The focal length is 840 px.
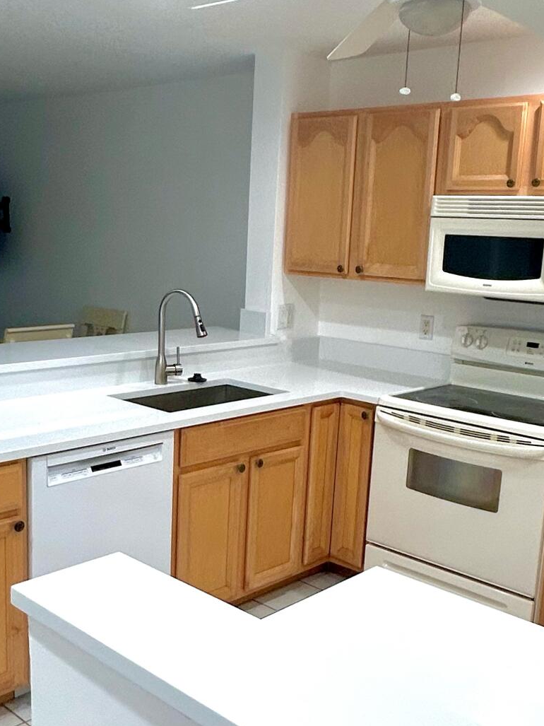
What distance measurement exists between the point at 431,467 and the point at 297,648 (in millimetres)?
2247

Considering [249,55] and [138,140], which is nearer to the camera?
[249,55]

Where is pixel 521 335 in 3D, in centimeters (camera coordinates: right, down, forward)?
(105, -11, 362)

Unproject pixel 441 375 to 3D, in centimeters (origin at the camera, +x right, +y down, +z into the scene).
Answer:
(78, 6, 394)

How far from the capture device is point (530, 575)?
120 inches

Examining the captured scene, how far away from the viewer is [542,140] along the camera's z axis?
321cm

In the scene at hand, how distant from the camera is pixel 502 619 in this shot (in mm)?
1323

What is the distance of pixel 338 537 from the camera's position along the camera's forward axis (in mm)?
3698

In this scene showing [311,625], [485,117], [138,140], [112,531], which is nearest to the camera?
[311,625]

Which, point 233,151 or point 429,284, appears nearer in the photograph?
point 429,284

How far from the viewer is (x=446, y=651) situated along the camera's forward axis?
1.19m

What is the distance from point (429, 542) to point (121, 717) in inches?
95.9

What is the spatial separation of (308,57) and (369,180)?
73cm

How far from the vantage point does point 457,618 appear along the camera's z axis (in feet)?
4.31

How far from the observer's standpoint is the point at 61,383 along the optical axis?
10.7 ft

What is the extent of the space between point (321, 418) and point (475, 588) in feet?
3.01

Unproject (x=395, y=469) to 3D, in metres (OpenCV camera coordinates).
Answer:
(0.50, 0.43, 3.41)

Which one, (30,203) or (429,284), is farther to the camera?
(30,203)

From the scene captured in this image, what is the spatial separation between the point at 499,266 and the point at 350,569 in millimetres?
1464

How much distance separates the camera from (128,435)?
9.03ft

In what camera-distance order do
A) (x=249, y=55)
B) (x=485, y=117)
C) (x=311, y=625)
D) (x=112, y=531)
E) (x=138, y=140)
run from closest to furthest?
1. (x=311, y=625)
2. (x=112, y=531)
3. (x=485, y=117)
4. (x=249, y=55)
5. (x=138, y=140)

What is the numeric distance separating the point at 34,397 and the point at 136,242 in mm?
2308

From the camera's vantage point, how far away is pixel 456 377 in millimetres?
3812
